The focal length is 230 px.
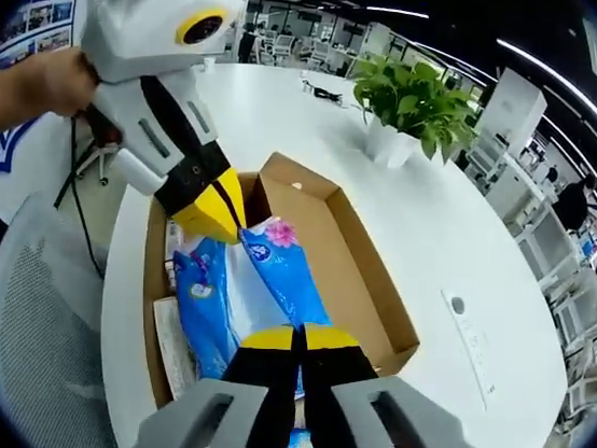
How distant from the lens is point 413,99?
402 mm

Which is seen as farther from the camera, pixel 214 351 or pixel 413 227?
pixel 413 227

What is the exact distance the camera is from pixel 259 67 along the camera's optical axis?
1219mm

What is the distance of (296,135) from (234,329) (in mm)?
594

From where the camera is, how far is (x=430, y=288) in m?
0.37

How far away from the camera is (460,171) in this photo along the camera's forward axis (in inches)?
31.87

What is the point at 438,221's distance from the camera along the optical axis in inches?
20.13

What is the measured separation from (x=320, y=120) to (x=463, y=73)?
20.323ft

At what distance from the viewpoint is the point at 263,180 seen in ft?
1.04

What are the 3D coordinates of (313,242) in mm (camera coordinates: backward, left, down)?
(-302, -19, 25)

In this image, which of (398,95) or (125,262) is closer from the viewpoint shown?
(125,262)

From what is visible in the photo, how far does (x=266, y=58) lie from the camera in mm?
4259

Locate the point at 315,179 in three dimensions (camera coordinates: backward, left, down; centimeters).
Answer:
(-37.8, -2.8, -7.5)

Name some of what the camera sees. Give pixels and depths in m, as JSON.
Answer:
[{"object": "power strip", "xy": [471, 337], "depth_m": 0.305}, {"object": "pack", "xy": [277, 265], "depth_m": 0.146}]

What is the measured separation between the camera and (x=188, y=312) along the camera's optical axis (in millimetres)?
121

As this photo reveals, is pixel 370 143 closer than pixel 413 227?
No

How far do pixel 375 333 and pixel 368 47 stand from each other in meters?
7.02

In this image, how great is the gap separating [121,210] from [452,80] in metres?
6.93
